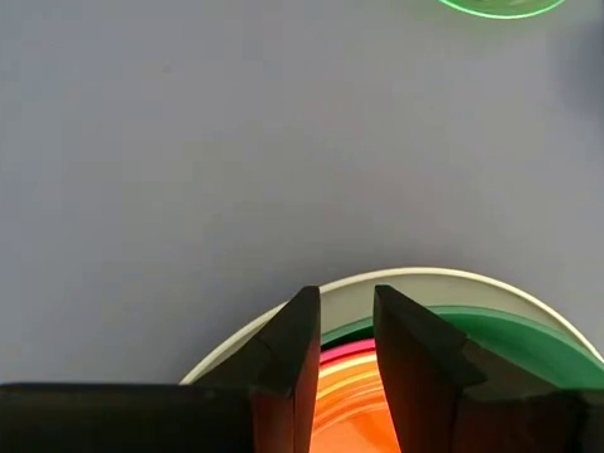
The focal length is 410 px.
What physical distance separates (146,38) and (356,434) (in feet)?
0.608

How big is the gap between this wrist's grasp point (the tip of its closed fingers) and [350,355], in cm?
5.1

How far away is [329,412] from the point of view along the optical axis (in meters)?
0.153

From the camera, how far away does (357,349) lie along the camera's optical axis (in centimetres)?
15.2

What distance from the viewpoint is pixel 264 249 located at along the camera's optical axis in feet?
0.590

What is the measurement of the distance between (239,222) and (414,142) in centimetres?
9.5

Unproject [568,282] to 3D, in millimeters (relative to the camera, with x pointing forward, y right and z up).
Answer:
(221, 147, -31)

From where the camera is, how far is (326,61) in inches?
7.61

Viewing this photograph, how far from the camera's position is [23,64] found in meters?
0.161

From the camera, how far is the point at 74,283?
0.160 m

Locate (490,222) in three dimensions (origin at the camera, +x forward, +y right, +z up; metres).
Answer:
(0.210, 0.098, 0.002)

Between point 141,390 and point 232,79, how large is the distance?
0.167 metres

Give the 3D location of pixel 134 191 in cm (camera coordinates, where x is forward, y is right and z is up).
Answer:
(16.8, -6.9, 1.4)

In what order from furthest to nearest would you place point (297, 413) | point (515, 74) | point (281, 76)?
point (515, 74) > point (281, 76) > point (297, 413)

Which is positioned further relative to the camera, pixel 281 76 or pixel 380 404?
pixel 281 76

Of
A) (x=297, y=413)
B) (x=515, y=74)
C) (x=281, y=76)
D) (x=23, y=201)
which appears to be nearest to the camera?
(x=297, y=413)

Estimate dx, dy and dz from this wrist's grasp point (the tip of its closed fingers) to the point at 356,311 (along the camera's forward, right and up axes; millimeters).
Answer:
(64, 12, -16)

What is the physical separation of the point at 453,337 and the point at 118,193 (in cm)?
14.2

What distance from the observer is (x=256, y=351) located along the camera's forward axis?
0.221 feet

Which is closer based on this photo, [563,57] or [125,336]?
[125,336]

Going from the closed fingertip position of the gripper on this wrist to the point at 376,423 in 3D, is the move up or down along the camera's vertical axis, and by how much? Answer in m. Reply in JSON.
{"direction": "down", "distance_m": 0.060}

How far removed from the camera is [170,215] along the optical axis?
0.561ft

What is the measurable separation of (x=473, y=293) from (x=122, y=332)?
0.507ft

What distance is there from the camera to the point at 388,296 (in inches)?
3.79

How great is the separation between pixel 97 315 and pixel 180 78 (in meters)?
0.104

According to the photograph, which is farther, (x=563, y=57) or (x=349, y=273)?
(x=563, y=57)

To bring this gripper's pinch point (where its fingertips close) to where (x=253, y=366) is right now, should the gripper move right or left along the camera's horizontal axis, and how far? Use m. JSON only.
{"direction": "left", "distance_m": 0.019}
